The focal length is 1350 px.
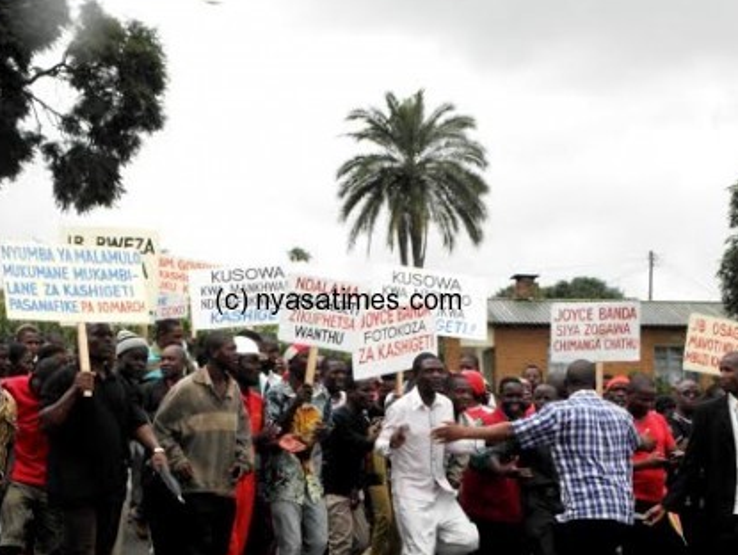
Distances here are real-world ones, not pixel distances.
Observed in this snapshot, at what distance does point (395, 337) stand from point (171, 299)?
5.18m

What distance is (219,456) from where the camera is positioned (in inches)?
324

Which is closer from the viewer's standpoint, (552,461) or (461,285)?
(552,461)

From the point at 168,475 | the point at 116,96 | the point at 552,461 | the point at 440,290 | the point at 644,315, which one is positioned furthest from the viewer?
the point at 644,315

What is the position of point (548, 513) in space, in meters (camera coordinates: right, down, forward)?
(1.28, 1.68, 9.61)

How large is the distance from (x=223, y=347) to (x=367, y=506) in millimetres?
3015

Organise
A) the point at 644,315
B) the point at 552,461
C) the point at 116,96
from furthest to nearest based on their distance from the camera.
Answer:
the point at 644,315
the point at 116,96
the point at 552,461

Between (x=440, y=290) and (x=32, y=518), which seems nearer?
(x=32, y=518)

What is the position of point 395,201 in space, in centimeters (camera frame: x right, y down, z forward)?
(79, -226, 4028)

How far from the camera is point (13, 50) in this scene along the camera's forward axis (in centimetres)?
3647

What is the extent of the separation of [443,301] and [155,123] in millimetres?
29000

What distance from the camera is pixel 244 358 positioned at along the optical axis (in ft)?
27.6

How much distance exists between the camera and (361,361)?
9920mm

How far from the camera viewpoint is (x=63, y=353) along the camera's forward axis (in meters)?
8.75

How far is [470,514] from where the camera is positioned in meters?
9.83

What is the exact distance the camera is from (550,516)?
9.59 metres

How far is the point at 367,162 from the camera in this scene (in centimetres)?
4070

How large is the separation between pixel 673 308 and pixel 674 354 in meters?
2.93

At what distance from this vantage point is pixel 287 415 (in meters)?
9.08

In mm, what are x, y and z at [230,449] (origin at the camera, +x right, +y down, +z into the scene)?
(-854, 1057, 8267)

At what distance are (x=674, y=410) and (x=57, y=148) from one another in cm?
2990

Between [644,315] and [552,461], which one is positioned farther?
[644,315]

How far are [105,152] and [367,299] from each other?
29087mm
